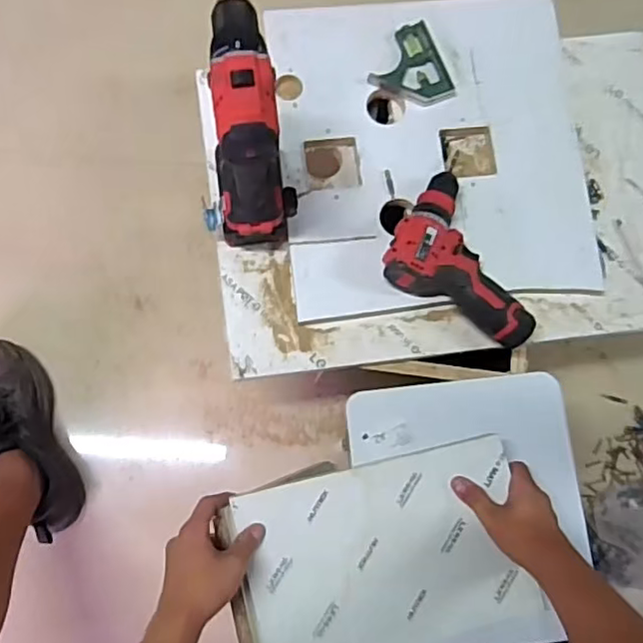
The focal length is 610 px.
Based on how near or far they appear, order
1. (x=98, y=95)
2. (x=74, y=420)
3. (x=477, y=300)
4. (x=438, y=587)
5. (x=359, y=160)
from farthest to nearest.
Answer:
(x=98, y=95)
(x=74, y=420)
(x=359, y=160)
(x=477, y=300)
(x=438, y=587)

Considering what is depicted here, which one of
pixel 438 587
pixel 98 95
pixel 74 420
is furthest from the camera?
pixel 98 95

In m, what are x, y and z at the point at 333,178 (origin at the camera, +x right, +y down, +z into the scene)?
(0.015, -0.177, 0.799)

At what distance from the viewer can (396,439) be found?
0.694 m

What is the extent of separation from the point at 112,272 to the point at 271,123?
0.519 m

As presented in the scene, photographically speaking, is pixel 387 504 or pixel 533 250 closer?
pixel 387 504

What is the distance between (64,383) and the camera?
2.965ft

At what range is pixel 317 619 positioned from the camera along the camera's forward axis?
1.983ft

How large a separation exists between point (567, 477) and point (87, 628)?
65.5cm

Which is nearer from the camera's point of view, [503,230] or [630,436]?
[503,230]

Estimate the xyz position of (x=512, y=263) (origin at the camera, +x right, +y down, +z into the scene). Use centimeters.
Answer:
(23.5, -6.8, 77.4)

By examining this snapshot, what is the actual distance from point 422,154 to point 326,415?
394mm

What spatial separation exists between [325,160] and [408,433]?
0.367m

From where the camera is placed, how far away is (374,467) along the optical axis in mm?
631

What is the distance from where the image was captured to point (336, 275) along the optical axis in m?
0.752

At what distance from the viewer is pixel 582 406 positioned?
0.974 m

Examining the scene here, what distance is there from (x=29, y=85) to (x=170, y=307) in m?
0.446

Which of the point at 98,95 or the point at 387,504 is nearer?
the point at 387,504

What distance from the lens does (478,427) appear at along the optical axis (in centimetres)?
72.1

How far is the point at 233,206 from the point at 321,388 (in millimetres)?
347

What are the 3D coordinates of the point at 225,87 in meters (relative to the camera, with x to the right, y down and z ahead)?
(-0.082, -0.194, 0.539)

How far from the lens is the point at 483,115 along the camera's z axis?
0.807m

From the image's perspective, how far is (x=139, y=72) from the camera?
1.050 meters
